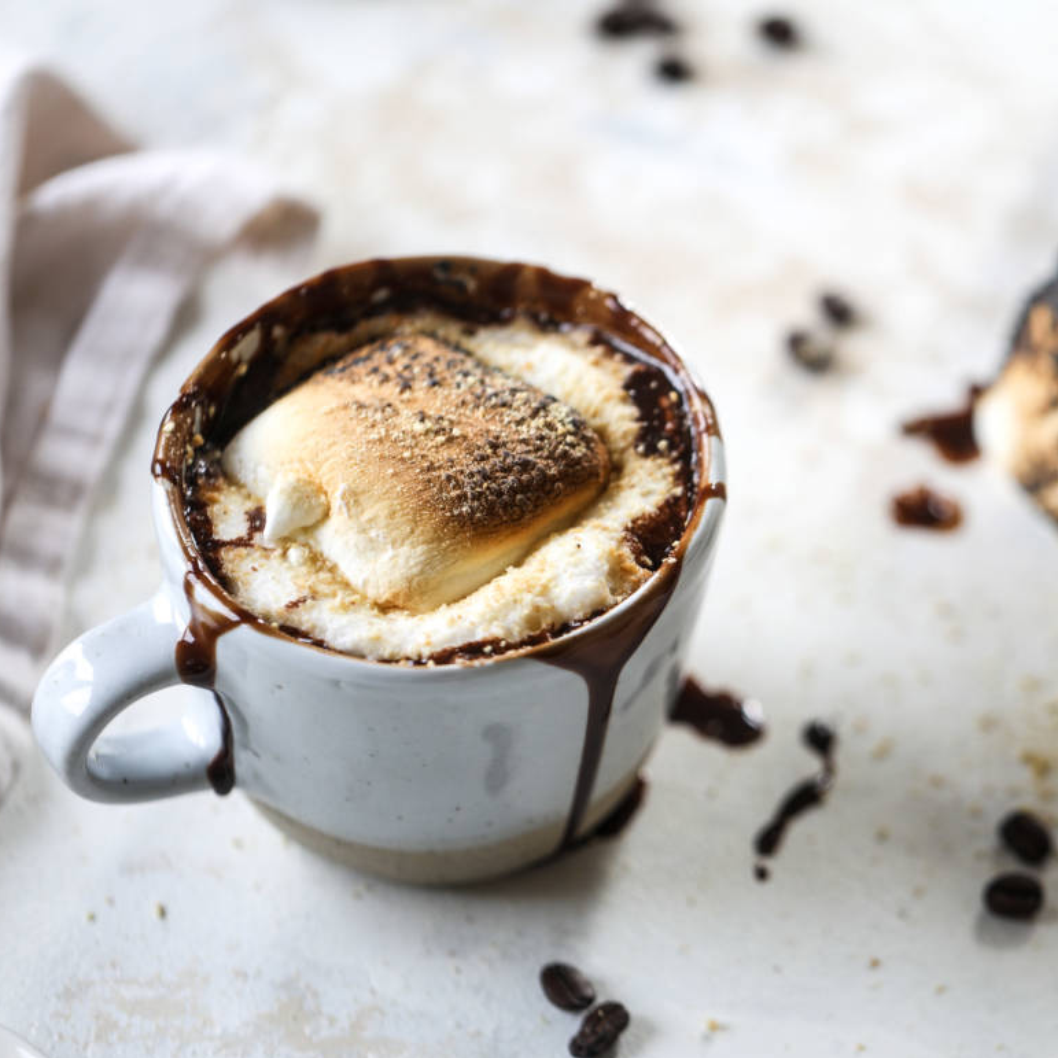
The width of the white ceramic mug seen at x=378, y=716 is 3.6 inches.
The scene depth at the white ceramic mug seen at x=378, y=716 is 13.4 inches.
